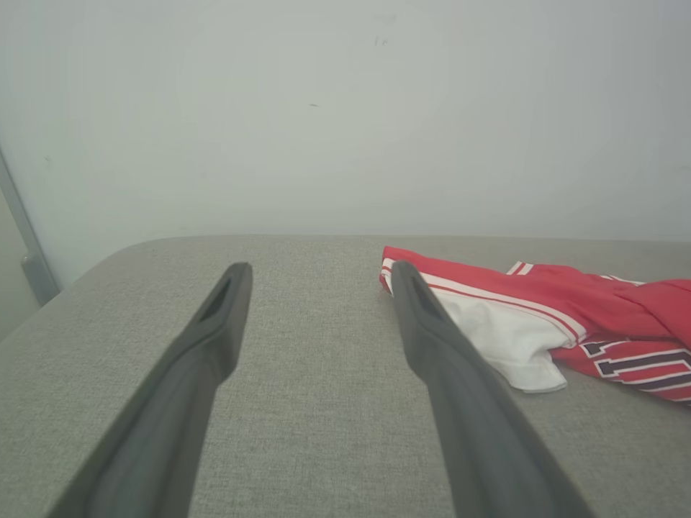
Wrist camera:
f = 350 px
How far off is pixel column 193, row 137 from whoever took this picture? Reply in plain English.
Pixel column 193, row 137 sits 23.4 in from the camera.
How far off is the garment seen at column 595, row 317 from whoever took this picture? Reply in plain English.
The garment seen at column 595, row 317 sits 10.5 in from the camera.
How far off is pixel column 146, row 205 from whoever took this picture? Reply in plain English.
Pixel column 146, row 205 sits 26.1 in from the camera.
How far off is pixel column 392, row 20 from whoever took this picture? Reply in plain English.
Pixel column 392, row 20 sits 20.0 in from the camera.
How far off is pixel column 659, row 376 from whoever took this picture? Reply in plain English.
Pixel column 659, row 376 sits 9.4 in from the camera.
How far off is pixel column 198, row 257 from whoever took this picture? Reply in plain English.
Pixel column 198, row 257 sits 17.5 in from the camera.
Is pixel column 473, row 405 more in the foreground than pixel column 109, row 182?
Yes.
